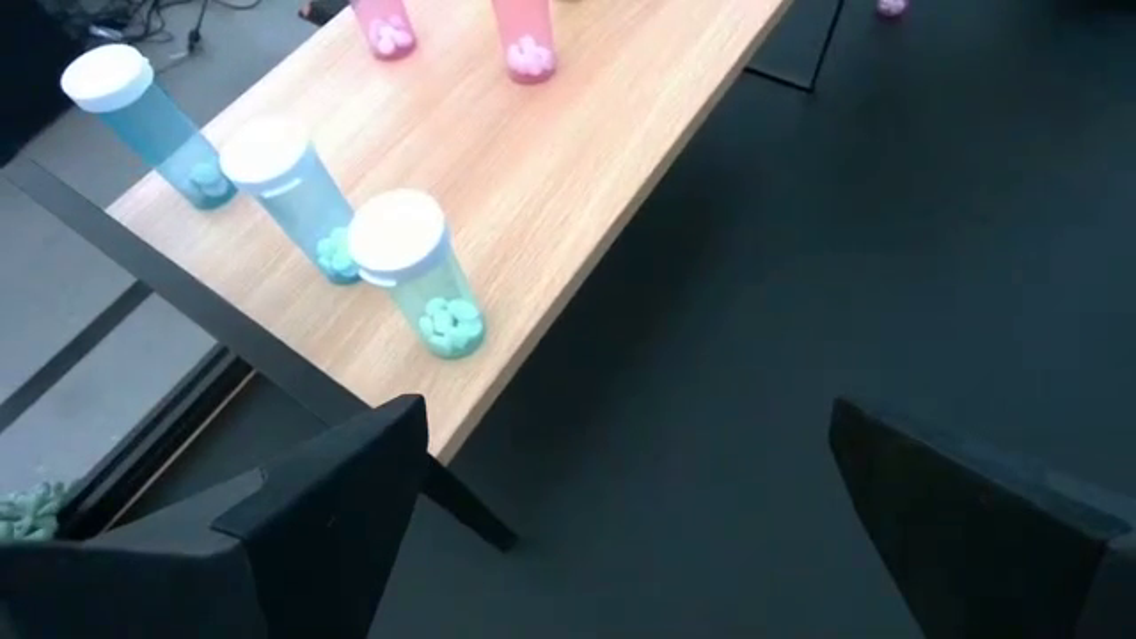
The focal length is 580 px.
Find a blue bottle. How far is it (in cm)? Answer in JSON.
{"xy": [270, 160], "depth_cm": 16.6}
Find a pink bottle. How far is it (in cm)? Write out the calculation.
Position in the image: (519, 47)
Edges: (502, 43), (552, 37)
Size in the image = √((552 - 502)² + (43 - 37)²) = 50 px
True size ≈ 2.1 cm
Distance = focal length × true size / size in the image = 580 × 2.1 / 50 = 24.4 cm
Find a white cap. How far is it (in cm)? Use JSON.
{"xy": [109, 77], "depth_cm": 19.2}
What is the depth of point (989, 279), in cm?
35.3
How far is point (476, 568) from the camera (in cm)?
30.4
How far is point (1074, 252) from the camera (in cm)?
35.5
